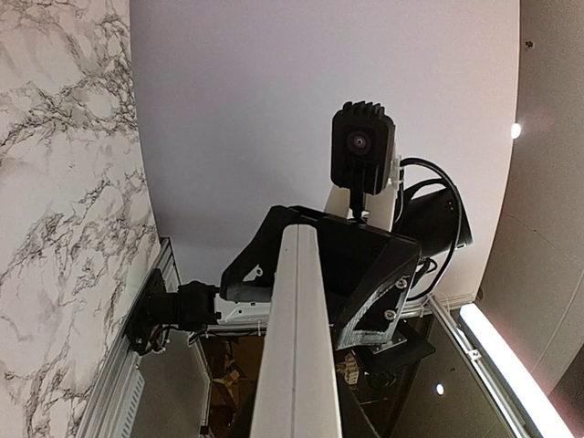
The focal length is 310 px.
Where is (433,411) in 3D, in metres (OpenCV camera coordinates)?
(1.658, 2.266, 3.045)

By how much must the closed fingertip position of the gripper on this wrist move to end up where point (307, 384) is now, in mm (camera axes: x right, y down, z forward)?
(1, -21, -37)

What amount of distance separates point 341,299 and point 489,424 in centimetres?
308.5

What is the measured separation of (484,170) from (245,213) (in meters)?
0.631

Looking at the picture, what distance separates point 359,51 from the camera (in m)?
0.575

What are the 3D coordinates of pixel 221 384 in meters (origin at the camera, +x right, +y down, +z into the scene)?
(-0.539, 1.118, 1.924)

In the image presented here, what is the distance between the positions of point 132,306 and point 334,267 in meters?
0.436

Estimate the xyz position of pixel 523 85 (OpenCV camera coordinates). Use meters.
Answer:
(1.535, -0.954, 1.564)

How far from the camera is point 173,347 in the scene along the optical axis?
65.0 cm

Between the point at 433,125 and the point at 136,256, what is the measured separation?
0.702 metres

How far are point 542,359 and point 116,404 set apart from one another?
7.782 feet

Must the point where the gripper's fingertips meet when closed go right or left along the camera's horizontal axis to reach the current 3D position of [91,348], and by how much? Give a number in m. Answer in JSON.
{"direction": "left", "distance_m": 0.282}

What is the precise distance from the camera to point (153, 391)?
493mm

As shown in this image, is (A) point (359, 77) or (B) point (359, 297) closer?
(B) point (359, 297)

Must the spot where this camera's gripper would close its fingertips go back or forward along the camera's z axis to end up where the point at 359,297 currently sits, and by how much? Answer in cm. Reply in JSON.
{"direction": "forward", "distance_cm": 4.9}

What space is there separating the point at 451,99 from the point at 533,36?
165.4 centimetres

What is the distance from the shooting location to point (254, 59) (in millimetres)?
562

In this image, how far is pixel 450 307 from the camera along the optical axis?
85.9 centimetres

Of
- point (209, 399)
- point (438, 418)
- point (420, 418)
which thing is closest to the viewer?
point (209, 399)

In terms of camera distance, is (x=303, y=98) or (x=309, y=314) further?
(x=303, y=98)

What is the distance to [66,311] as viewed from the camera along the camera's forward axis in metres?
0.291

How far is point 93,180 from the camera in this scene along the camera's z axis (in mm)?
384

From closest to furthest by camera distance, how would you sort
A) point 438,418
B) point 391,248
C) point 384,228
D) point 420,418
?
point 391,248, point 384,228, point 438,418, point 420,418

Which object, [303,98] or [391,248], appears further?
[303,98]

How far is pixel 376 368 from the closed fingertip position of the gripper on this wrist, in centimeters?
81.2

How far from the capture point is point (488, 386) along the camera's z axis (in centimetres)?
54.6

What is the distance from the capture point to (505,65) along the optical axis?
0.597m
